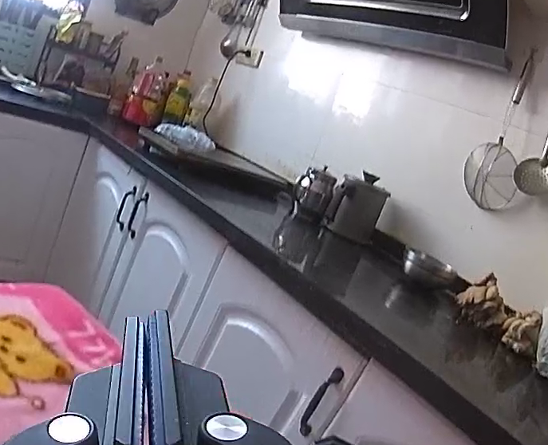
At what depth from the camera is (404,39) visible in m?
1.292

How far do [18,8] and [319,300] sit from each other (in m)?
1.712

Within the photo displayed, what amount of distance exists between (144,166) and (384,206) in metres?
0.663

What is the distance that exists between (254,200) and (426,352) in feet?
2.276

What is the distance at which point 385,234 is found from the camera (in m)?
1.343

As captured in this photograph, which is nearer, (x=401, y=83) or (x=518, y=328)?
(x=518, y=328)

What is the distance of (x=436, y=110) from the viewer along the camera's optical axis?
1.276 metres

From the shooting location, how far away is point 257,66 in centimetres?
185.4

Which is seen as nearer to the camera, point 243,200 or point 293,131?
point 243,200

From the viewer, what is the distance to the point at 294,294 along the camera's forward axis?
2.628 ft

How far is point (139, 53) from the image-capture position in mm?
2011

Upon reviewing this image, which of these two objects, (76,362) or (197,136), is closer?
(76,362)

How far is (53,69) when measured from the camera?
5.747 ft

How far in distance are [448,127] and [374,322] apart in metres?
0.755

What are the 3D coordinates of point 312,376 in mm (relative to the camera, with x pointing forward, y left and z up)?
(749, -68, -239)

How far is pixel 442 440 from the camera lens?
0.573 m

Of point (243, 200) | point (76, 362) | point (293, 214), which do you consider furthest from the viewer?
point (293, 214)

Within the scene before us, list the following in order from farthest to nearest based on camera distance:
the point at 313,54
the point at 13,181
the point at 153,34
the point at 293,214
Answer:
the point at 153,34 → the point at 313,54 → the point at 13,181 → the point at 293,214

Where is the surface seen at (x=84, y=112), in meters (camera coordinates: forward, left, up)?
(1.588, 0.647, 0.387)

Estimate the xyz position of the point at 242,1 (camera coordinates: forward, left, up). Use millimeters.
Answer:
(1968, 93, 944)

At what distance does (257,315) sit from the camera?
858 mm

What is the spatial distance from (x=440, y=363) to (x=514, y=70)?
837 mm

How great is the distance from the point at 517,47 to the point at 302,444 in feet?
3.440
